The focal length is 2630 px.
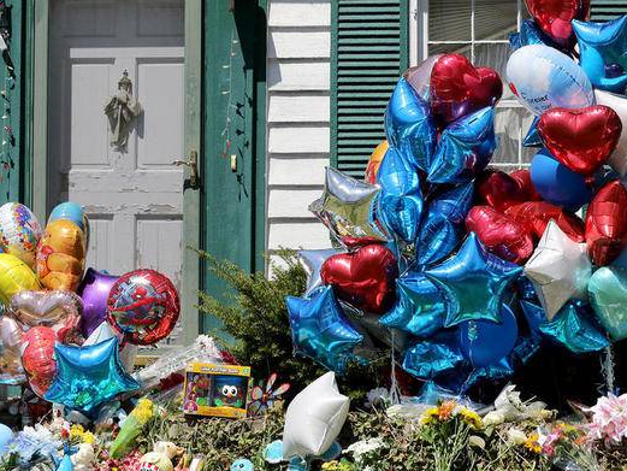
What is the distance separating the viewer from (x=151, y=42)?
17014mm

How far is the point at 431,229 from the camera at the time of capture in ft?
40.3

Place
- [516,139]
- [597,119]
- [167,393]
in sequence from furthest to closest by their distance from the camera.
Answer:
[516,139] → [167,393] → [597,119]

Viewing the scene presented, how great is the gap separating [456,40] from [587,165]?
16.1ft

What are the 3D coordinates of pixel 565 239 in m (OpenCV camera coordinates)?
(1.11, 0.02, 11.60)

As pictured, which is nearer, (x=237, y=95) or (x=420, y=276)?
(x=420, y=276)

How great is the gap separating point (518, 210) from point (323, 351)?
1163 millimetres

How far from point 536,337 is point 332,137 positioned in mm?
4255

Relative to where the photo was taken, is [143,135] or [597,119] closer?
[597,119]

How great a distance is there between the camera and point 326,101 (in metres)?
16.5

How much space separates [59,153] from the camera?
17.1 meters

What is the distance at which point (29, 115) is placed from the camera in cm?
1689

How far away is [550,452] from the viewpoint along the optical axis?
11.6 metres

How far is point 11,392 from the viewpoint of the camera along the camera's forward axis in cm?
1646

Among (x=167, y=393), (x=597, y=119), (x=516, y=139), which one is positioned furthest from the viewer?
(x=516, y=139)

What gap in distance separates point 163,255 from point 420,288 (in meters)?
5.02

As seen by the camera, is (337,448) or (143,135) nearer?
(337,448)

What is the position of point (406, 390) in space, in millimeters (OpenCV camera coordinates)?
(455, 762, 12921)

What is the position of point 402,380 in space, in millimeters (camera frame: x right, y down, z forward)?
(438, 710, 12944)

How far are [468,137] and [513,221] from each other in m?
0.44

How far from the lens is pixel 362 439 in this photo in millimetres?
12223

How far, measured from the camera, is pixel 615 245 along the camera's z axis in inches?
461

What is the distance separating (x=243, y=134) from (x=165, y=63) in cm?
85
